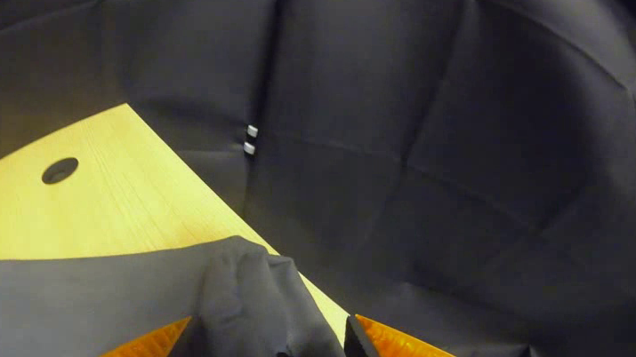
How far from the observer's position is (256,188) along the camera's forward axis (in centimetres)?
65.8

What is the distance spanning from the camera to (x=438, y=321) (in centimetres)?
55.7

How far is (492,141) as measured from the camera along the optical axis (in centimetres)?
36.6

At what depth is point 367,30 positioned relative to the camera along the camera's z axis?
1.224 feet

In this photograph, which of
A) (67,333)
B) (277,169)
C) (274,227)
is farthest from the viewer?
(274,227)

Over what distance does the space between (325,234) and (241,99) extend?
375 millimetres

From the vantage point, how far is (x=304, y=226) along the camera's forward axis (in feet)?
2.105

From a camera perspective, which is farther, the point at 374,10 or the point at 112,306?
the point at 374,10

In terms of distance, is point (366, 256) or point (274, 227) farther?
point (274, 227)

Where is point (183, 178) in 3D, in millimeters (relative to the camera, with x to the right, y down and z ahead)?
(-137, -1, 269)

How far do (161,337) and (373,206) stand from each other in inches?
18.68

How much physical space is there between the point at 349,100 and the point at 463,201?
26.7 cm

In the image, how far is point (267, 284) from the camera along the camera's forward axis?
170 millimetres

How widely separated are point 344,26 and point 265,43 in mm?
175

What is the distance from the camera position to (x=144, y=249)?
7.50 inches

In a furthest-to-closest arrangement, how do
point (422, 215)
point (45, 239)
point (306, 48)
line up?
1. point (422, 215)
2. point (306, 48)
3. point (45, 239)

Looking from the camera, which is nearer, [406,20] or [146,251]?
[146,251]

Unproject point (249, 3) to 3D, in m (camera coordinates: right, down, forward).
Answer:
(-0.104, -0.363, 0.410)

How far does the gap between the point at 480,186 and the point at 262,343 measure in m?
0.412

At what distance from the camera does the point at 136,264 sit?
0.173m

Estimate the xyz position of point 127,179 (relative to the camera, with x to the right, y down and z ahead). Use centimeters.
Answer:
(-20.0, -0.2, 25.4)

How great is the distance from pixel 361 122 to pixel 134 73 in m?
0.392

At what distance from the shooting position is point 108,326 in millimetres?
126
